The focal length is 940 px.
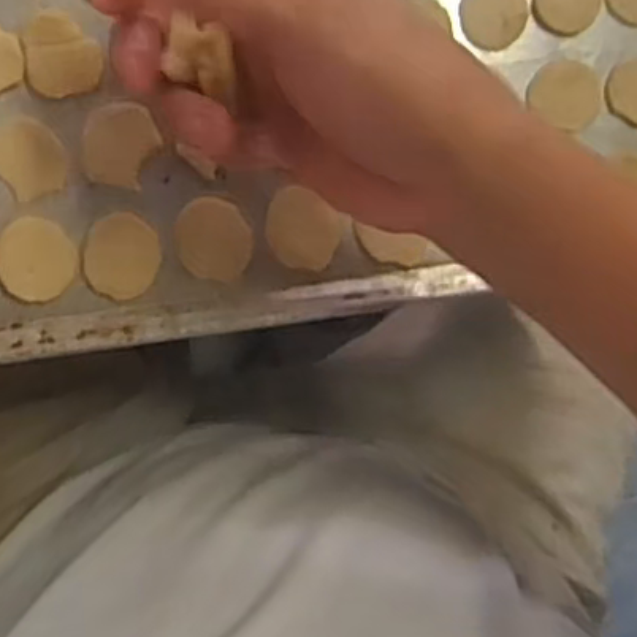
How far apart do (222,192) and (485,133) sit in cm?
12.5

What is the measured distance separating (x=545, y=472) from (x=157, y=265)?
33.9 cm

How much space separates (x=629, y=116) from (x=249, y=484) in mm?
234

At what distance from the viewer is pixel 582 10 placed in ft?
1.30

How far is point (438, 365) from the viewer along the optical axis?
0.61m

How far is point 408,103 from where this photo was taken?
272 mm

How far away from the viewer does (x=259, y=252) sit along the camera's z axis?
37.4 cm

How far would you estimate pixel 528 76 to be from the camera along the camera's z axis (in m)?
0.40

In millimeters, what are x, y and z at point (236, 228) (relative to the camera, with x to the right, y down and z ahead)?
(-32, -36, 370)

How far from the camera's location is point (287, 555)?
1.276 feet

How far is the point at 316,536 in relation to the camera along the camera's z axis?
40.1 centimetres

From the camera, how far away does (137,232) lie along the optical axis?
36.2 centimetres

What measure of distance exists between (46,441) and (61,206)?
183 millimetres

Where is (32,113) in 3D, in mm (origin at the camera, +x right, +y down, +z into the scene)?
(-111, -79, 352)

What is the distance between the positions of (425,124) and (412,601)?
0.19 meters

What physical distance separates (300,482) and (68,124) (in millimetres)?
192

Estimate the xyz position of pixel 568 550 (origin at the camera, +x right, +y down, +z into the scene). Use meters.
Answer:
(0.149, 0.137, 0.601)

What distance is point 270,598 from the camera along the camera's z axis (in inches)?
14.49
